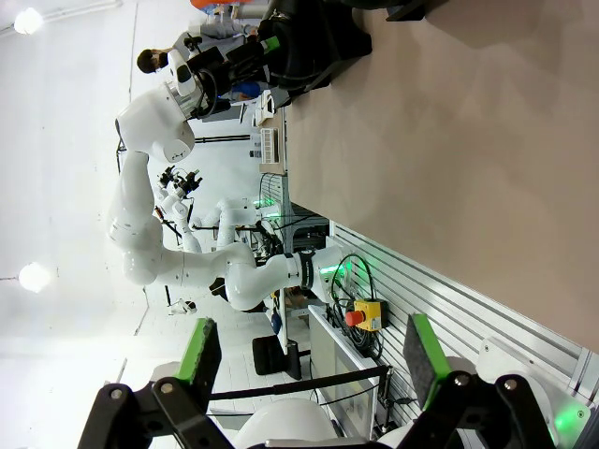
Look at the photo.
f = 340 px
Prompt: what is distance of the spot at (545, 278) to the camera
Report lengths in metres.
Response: roughly 0.253 m

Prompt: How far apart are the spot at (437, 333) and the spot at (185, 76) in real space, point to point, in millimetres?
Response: roughly 684 mm

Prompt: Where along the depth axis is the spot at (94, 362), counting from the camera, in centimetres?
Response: roughly 342.2 cm

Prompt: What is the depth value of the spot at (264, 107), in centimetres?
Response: roughly 239.4 cm

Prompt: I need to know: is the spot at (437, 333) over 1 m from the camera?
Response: no

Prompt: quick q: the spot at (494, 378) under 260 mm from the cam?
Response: no

